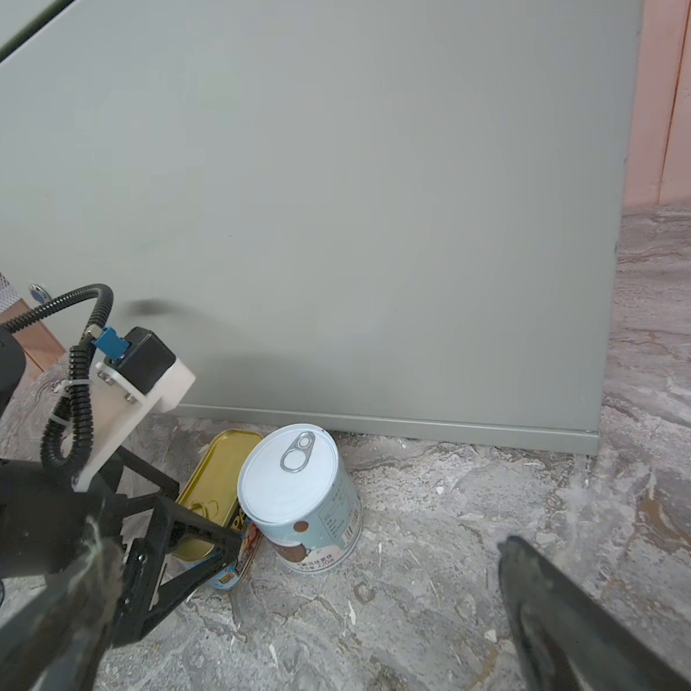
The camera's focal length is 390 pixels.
The width of the white pull-tab lid located at (289, 471) is 7.3 centimeters.
